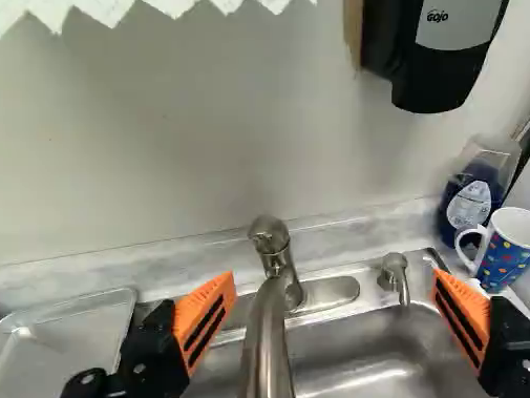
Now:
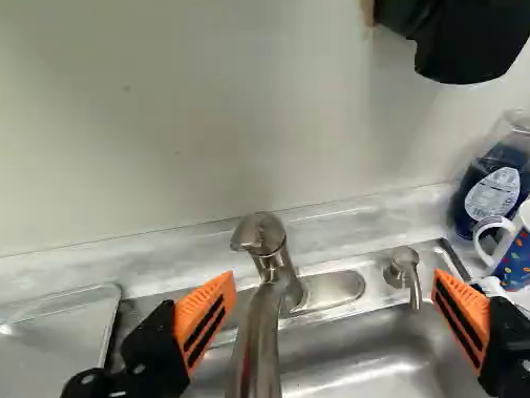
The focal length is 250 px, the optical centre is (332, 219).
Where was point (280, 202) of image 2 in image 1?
[283, 212]
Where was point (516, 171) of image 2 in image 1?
[487, 184]
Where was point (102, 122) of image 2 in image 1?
[139, 143]
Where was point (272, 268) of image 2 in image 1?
[277, 266]
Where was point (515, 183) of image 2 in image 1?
[487, 194]
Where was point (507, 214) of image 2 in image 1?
[483, 223]
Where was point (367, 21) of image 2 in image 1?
[356, 67]
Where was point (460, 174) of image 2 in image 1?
[440, 189]
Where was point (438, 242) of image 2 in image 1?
[427, 251]
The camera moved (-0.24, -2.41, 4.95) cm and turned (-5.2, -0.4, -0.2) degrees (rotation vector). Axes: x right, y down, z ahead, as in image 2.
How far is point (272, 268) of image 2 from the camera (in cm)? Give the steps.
Match in image 1: (277, 266)
Lens distortion: small
With the camera's turn undone = (277, 266) rotated by (5.2, 0.4, 0.2) degrees = (279, 243)
Parallax in y = 243 - 268 = -25 px
Pixels from centre = 243 - 219 = 24 px
Depth = (focal length * move down - pixels from centre * move ahead) / parallax = (250 * (-2.41) - 24 * 4.95) / (-25) = (-602.5 - 118.8) / (-25) = -721.3 / (-25) = 28.9 cm
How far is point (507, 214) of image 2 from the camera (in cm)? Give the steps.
Match in image 1: (483, 223)
Lens distortion: small
With the camera's turn undone = (483, 223) rotated by (5.2, 0.4, 0.2) degrees = (486, 201)
Parallax in x = 486 - 507 = -21 px
Pixels from centre = 486 - 332 = 154 px
Depth = (focal length * move right - pixels from centre * move ahead) / parallax = (250 * (-0.24) - 154 * 4.95) / (-21) = (-60 - 762.3) / (-21) = -822.3 / (-21) = 39.2 cm
